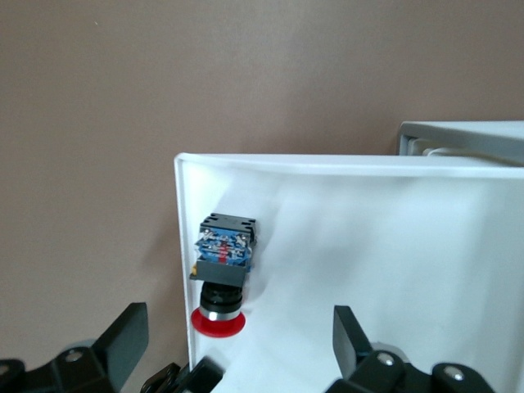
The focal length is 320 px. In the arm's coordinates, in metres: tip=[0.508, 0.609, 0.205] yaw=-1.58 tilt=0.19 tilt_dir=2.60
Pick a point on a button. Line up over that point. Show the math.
Button: at (223, 262)
Going straight down, the gripper lands at: (254, 266)
Gap right in the picture ≈ -0.018 m
Gap up in the picture ≈ 0.008 m
Picture right, in the arm's axes = (cos(yaw), sin(yaw)) = (cos(-1.58), sin(-1.58)) = (-0.009, -1.000)
Picture up, in the arm's axes = (-sin(yaw), cos(yaw)) = (1.000, -0.009)
Move = gap right * picture right + gap up * picture up = -0.018 * (-0.009, -1.000) + 0.008 * (1.000, -0.009) = (0.008, 0.018) m
Target = tip + move = (0.508, 0.609) + (0.008, 0.018) = (0.516, 0.627) m
Distance to move = sqrt(0.008^2 + 0.018^2) = 0.01970 m
Already lined up (within 0.02 m)? 0.01970 < 0.02, so yes
